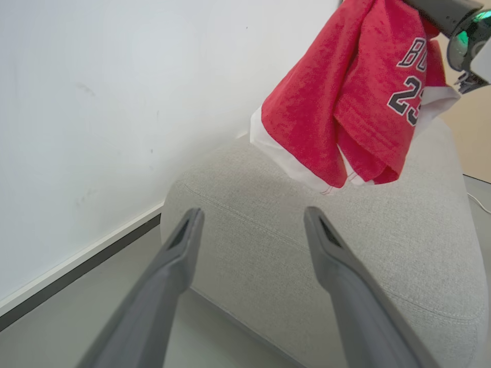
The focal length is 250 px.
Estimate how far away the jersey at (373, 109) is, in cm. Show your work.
Actual span ≈ 12.3 cm
Edges: (303, 55), (412, 139)
Span in pixels = √((412 - 303)² + (139 - 55)²) = 138 px
Depth = focal length × actual span / span in pixels = 250 × 12.3 / 138 = 22.3 cm
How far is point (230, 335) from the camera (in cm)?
57.0
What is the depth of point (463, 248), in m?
0.378
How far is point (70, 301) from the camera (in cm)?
58.8
